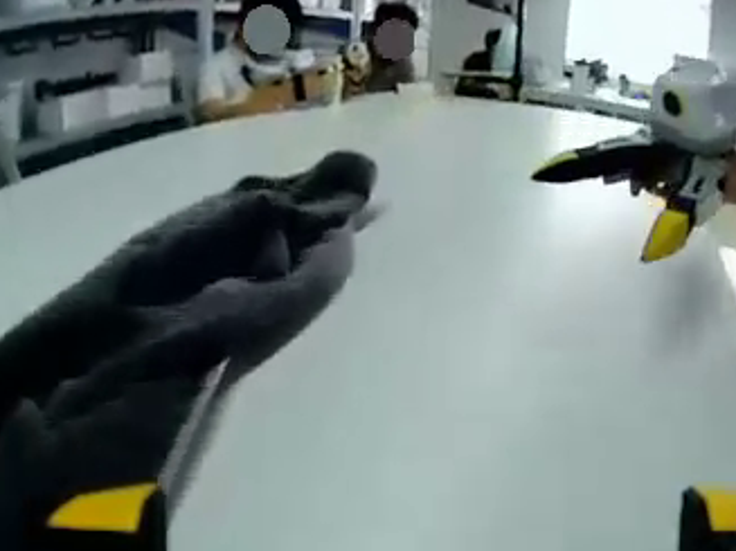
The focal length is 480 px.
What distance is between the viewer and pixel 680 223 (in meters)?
0.284

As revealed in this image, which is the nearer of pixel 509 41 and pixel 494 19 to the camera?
pixel 509 41

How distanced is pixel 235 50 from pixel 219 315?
1588mm

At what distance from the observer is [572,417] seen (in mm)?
238

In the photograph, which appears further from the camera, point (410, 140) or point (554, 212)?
point (410, 140)

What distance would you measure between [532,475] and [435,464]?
4.8 cm

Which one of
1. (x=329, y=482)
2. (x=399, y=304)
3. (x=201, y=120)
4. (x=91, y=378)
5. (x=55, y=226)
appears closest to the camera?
(x=329, y=482)

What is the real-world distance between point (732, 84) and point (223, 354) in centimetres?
43.1

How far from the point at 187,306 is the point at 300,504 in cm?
17.5

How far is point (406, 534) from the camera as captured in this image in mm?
182

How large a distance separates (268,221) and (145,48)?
286.9 centimetres

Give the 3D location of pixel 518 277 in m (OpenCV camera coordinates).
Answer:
(0.129, 0.002, 0.393)

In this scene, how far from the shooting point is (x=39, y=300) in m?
0.362

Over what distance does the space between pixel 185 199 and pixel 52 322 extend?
375 mm

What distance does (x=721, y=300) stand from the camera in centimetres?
34.6

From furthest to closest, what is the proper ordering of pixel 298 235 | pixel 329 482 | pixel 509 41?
1. pixel 509 41
2. pixel 298 235
3. pixel 329 482

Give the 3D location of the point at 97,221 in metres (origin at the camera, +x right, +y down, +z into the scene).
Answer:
(-0.355, -0.069, 0.542)

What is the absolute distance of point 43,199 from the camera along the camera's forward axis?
665mm

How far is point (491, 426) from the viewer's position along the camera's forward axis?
238mm

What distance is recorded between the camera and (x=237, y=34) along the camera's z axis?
158.1cm

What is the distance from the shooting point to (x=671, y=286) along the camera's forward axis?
0.372 meters

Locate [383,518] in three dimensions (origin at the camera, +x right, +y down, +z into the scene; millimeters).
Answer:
(4, 107, 190)

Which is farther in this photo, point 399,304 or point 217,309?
point 399,304
